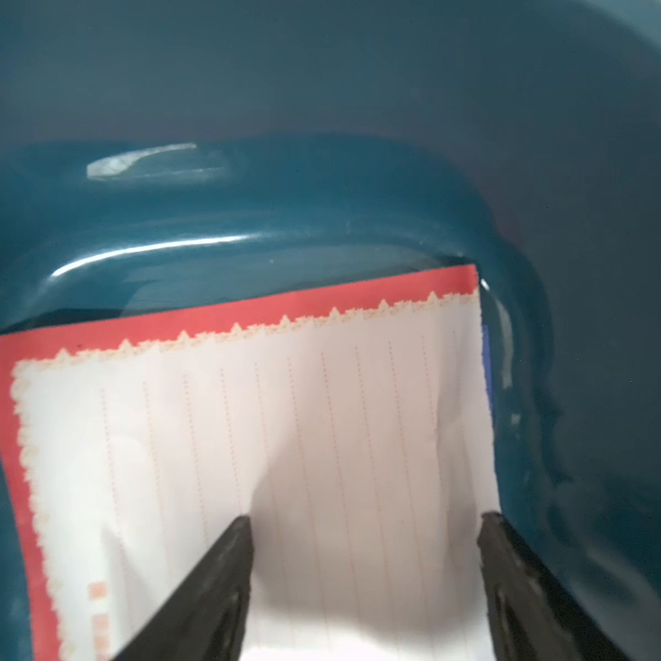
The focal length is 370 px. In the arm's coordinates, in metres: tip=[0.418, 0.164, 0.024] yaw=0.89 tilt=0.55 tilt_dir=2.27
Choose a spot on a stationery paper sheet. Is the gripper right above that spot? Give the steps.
Stationery paper sheet: pixel (299, 409)
Going straight down, the gripper lands at: (371, 524)
Error right in the image ≈ -0.020 m
Error up in the image ≈ 0.030 m
Image right, in the arm's axes = (cos(yaw), sin(yaw)) = (cos(0.89), sin(0.89)) = (0.629, 0.777)
Image up, in the arm's axes = (-sin(yaw), cos(yaw)) = (-0.777, 0.629)
Move = error right · image right + error up · image up = -0.020 · (0.629, 0.777) + 0.030 · (-0.777, 0.629) = (-0.036, 0.003) m
New position = tip + move = (0.418, 0.164) + (-0.036, 0.003) = (0.382, 0.167) m
Length of the move = √((-0.036)² + 0.003²) = 0.036 m
Lined up (within 0.02 m)? 0.036 ≥ 0.02, so no
